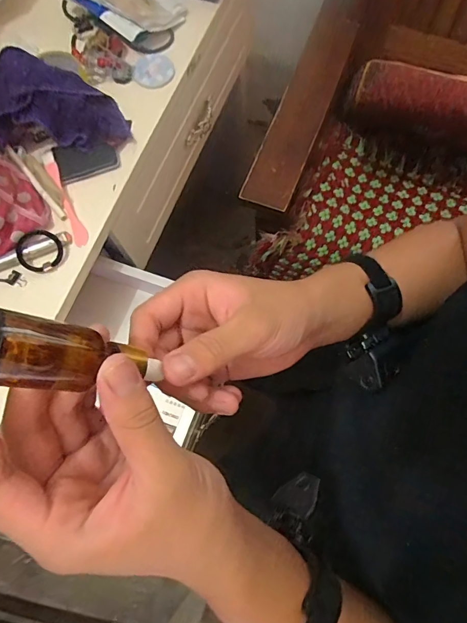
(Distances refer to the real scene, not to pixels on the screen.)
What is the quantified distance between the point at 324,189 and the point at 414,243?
1.871 feet

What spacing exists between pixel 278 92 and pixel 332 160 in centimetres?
47.6

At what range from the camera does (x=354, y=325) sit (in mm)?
300

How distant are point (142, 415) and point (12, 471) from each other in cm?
5.3

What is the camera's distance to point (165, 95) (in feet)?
2.03

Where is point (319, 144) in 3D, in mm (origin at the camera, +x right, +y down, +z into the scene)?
(198, -377, 898)

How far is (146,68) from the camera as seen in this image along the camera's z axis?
2.058 feet

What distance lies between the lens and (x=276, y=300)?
24.5 centimetres

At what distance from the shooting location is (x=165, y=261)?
127.9 centimetres

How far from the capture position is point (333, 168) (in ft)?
2.97

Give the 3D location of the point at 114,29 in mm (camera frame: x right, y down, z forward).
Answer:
(-174, -419, 618)

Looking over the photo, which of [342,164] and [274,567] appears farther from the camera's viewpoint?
[342,164]

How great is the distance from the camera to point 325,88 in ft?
2.78

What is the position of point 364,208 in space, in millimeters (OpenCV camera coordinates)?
(303, -233, 888)

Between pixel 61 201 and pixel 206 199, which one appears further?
pixel 206 199

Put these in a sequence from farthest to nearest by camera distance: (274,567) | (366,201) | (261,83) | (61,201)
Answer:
(261,83) > (366,201) > (61,201) > (274,567)

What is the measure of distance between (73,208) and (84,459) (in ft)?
1.46

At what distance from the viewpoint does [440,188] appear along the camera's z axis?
887 millimetres

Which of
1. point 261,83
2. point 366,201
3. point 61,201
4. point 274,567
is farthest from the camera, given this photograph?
point 261,83

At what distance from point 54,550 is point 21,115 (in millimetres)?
569

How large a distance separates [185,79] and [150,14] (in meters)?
0.10

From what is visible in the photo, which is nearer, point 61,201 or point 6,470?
point 6,470

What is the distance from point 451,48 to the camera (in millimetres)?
882
